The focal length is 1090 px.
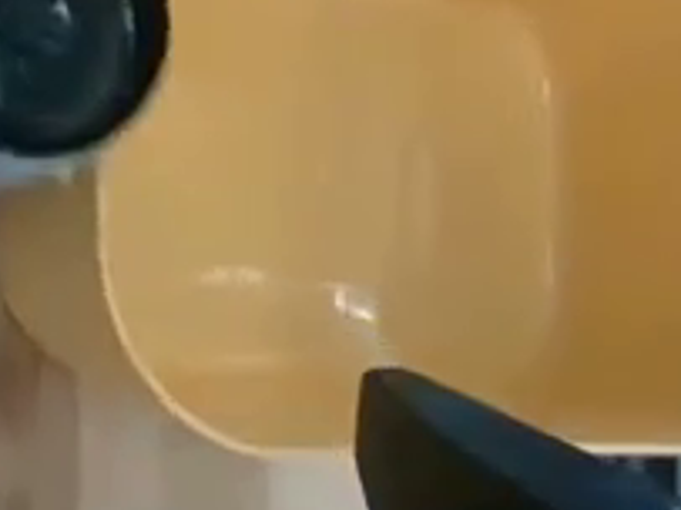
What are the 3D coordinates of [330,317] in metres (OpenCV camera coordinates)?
(-0.006, 0.022, 0.402)

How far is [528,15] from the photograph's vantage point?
0.444 meters

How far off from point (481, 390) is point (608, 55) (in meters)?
0.136

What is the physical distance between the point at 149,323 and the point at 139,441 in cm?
4.0

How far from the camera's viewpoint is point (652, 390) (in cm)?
41.5

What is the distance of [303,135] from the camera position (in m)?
0.403

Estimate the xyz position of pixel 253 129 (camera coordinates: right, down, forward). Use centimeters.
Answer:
(-3.2, -4.5, 39.0)

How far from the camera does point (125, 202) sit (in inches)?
14.05

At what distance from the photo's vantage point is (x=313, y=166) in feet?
1.327

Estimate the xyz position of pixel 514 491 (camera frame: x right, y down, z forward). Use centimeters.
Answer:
(1.2, 1.7, 8.4)

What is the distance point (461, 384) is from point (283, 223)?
0.097 meters

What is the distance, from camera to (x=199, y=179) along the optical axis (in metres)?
0.375

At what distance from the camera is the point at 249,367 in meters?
0.382

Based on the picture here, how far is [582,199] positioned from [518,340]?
2.38 inches

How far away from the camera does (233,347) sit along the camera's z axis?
37.8 cm

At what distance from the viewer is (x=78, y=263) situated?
0.800 ft

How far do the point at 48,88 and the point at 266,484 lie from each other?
23.3 centimetres
